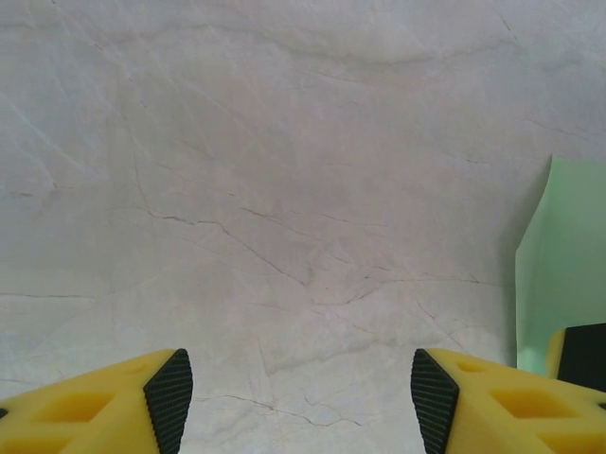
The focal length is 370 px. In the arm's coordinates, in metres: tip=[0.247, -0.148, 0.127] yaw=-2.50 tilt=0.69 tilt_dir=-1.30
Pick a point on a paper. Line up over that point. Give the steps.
Paper: pixel (563, 255)
Where the gripper would land: (240, 329)
Offset right in the image ≈ 0.223 m
Offset up in the image ≈ 0.043 m
Image right, in the arm's axes = (cos(yaw), sin(yaw)) = (cos(-2.50), sin(-2.50)) = (-0.801, -0.598)
Image up, in the arm's axes = (-sin(yaw), cos(yaw)) = (0.598, -0.801)
Move = offset right · image right + offset up · image up = 0.223 · (-0.801, -0.598) + 0.043 · (0.598, -0.801) = (-0.153, -0.168) m
Target = tip + move = (0.247, -0.148) + (-0.153, -0.168) = (0.094, -0.316) m
Distance to move = √((-0.153)² + (-0.168)²) = 0.227 m
Lined up to begin with (within 0.02 m)? 0.227 ≥ 0.02, so no
